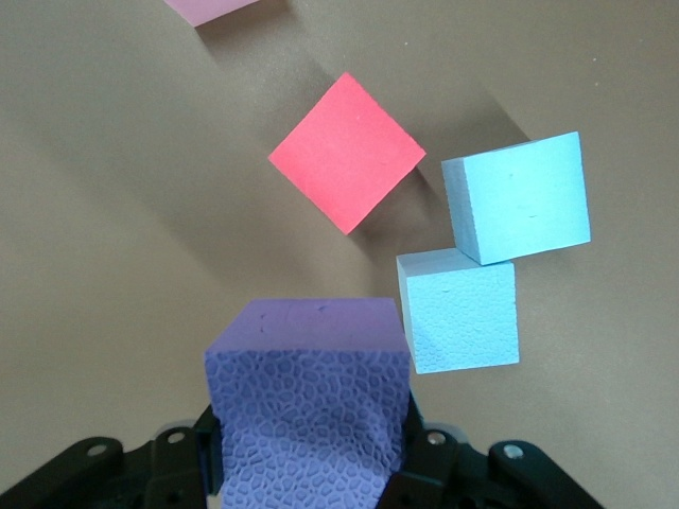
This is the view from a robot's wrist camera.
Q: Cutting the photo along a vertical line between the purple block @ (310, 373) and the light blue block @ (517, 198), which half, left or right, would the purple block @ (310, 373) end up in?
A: left
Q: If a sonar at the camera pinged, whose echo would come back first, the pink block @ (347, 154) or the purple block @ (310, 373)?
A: the purple block
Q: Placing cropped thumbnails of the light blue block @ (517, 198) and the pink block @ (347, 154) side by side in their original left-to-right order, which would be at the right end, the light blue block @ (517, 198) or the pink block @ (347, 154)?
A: the light blue block
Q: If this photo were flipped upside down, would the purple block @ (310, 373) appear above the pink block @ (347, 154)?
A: yes
